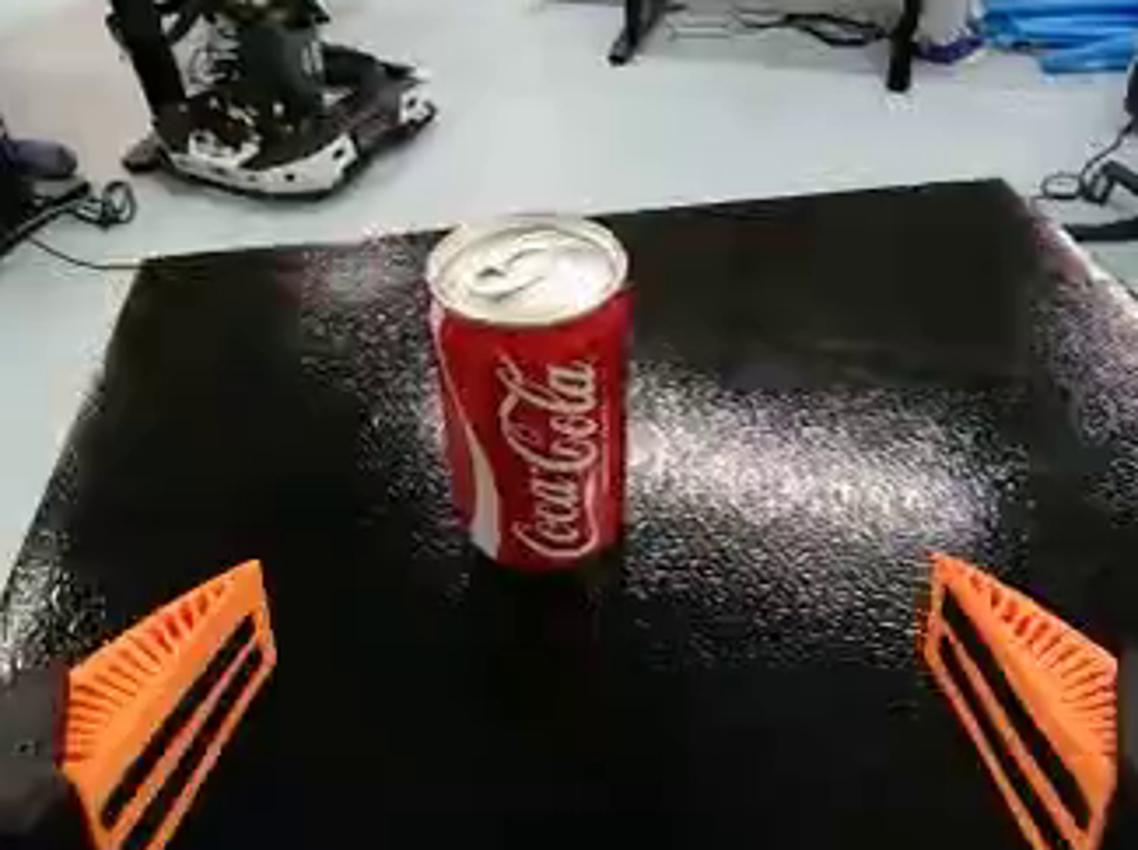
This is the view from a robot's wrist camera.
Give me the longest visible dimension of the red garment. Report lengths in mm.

Not in this picture.

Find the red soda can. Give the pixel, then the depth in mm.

column 547, row 442, 237 mm

